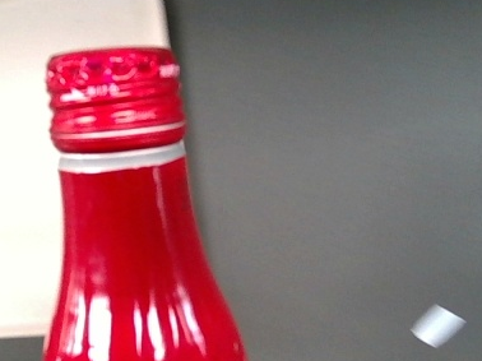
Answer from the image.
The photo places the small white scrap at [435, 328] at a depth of 364 mm.
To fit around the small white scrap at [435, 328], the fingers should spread 30 mm.
